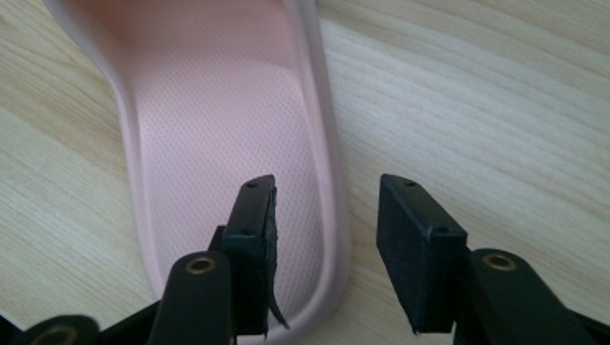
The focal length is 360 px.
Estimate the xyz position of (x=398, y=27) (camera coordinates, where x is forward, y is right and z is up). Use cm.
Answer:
(18.2, 4.7, 7.3)

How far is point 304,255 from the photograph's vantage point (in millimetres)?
133

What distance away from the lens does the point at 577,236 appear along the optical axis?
158 mm

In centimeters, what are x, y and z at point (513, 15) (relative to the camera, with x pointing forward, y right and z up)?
(18.0, 10.3, 7.8)

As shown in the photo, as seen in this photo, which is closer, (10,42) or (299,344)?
(299,344)

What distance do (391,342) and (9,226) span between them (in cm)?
19.0

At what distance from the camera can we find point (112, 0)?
0.534 ft

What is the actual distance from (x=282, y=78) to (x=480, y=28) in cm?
10.6

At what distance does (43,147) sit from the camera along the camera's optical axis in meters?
0.179

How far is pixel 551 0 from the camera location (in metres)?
0.180

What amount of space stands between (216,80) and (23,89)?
0.380 feet

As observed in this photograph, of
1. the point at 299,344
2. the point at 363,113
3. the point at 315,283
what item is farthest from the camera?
the point at 363,113

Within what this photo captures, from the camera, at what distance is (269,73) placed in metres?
0.151

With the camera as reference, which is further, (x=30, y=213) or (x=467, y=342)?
(x=30, y=213)

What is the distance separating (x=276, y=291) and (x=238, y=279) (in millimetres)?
59

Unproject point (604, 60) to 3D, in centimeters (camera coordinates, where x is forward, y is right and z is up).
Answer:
(17.3, 14.2, 5.3)

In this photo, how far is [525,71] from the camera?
0.571 feet

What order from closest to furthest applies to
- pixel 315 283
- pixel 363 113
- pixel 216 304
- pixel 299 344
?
pixel 216 304 → pixel 315 283 → pixel 299 344 → pixel 363 113

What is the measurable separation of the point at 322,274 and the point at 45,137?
157 mm

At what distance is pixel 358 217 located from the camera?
0.164 metres

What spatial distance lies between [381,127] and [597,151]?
0.321ft

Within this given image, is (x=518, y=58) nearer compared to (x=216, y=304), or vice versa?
(x=216, y=304)

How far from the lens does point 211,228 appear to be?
0.134 m
